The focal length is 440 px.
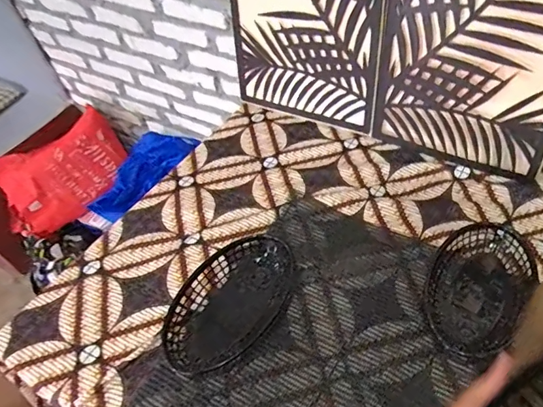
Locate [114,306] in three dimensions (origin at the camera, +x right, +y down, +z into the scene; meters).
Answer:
(-0.218, 0.144, 0.652)

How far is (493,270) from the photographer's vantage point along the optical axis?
593mm

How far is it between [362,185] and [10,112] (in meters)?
1.50

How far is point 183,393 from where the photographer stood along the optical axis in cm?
55.4

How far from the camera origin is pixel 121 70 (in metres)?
1.43

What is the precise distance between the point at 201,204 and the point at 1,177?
0.90m

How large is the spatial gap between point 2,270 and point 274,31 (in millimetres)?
1588

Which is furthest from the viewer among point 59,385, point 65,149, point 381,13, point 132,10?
point 65,149

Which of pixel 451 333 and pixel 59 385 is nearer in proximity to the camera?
pixel 451 333

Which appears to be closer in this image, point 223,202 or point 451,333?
point 451,333

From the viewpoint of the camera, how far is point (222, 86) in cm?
117.8

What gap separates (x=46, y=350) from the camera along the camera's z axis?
62.8cm

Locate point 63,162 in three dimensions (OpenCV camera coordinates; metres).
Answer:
(-0.624, -0.123, 1.434)

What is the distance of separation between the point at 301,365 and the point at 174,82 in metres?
0.94

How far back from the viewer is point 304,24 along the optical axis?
30.92 inches

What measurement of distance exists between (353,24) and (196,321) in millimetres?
530

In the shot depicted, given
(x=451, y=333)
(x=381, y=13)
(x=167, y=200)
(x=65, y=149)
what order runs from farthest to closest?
(x=65, y=149)
(x=167, y=200)
(x=381, y=13)
(x=451, y=333)

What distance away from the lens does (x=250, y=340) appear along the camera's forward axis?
1.906ft

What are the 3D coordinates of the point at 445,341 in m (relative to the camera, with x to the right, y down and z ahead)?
(0.222, 0.176, 0.534)

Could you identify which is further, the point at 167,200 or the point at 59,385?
the point at 167,200

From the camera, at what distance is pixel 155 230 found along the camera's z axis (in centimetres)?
75.0

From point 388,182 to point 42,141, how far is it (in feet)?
4.85

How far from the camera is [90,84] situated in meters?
1.54
